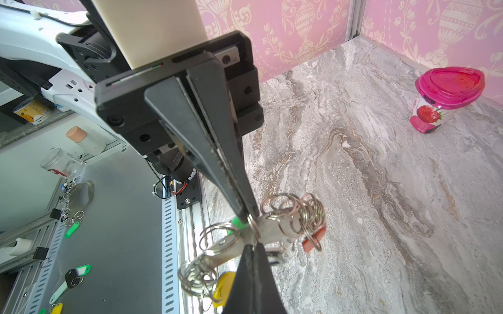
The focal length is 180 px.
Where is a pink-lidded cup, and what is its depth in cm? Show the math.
Position in the image: (449, 87)
Edge pixels: (427, 71), (456, 110)
Size in pixels = √((456 - 427)² + (110 - 71)²) = 49 px
Physical size ≈ 9.1 cm
Depth = focal length × physical size / size in pixels = 180 × 9.1 / 49 = 33.4 cm
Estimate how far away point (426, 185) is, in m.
0.354
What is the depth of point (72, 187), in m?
0.641
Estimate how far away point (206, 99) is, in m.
0.094
